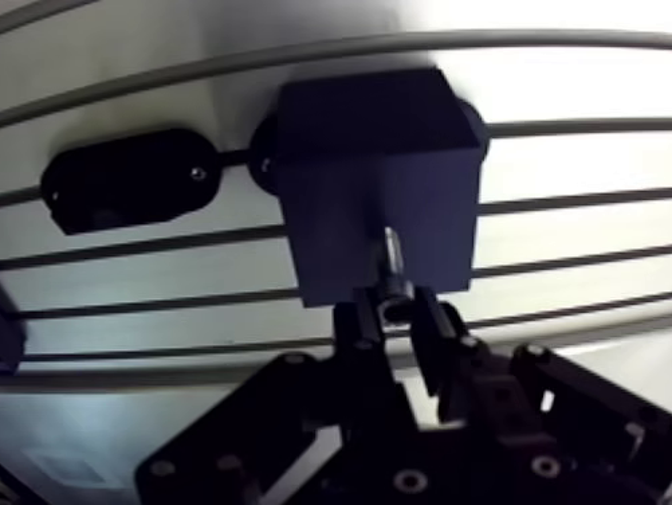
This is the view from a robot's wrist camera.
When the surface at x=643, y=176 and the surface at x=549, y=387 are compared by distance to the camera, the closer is the surface at x=549, y=387.
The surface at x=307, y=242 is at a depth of 20 cm.
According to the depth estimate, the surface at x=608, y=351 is 36 cm from the camera.
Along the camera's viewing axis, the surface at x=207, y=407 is 38 cm out.
